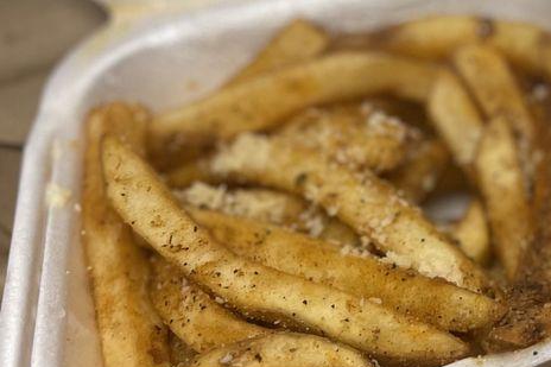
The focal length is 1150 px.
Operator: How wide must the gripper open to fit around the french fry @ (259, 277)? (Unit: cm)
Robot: 1.1 cm
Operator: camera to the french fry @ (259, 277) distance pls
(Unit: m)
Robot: 0.255 m
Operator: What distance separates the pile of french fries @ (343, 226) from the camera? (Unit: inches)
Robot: 11.1 in
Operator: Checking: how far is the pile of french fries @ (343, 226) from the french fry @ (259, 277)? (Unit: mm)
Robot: 35 mm
